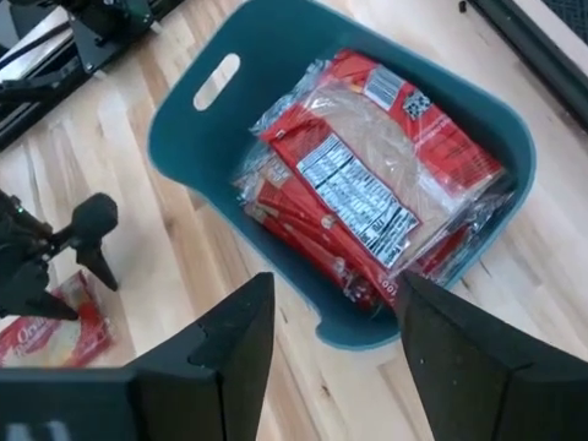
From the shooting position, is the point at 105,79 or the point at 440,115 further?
the point at 105,79

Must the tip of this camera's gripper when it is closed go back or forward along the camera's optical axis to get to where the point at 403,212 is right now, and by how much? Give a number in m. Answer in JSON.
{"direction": "forward", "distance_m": 0.150}

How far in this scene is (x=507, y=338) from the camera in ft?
0.223

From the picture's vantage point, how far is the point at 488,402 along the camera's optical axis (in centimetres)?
6.3

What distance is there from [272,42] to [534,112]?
0.793 ft

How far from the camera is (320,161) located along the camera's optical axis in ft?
0.966

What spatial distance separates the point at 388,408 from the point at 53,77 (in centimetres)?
61.1

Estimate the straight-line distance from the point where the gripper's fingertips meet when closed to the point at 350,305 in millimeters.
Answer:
217

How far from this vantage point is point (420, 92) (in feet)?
0.870

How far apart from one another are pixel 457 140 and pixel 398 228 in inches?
2.67

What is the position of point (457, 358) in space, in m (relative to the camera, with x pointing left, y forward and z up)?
(-0.030, 0.072, -0.025)

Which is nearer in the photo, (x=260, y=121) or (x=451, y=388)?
(x=451, y=388)

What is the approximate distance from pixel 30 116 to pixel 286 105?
494 mm

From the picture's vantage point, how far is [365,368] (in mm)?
344

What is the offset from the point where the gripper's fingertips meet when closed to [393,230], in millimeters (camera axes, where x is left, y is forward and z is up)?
(-54, 150, 12)

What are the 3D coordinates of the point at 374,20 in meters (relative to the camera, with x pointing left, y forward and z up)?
(-0.087, 0.430, 0.217)

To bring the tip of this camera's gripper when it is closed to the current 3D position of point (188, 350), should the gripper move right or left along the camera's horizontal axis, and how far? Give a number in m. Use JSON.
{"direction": "left", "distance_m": 0.028}

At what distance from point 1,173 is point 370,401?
63.0 cm

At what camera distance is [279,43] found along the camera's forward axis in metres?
0.368

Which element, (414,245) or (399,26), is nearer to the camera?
(414,245)

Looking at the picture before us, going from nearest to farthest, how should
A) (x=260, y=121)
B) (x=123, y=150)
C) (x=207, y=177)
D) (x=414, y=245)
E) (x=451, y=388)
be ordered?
(x=451, y=388) → (x=414, y=245) → (x=260, y=121) → (x=207, y=177) → (x=123, y=150)

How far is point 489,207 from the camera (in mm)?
248

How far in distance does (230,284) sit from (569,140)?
33.7cm

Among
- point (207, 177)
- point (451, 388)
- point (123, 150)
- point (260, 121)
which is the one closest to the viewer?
point (451, 388)

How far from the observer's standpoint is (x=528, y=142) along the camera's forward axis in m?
0.228

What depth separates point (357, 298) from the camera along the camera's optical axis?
30.8cm

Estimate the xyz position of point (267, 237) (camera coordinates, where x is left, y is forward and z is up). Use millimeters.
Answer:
(24, 361, -15)
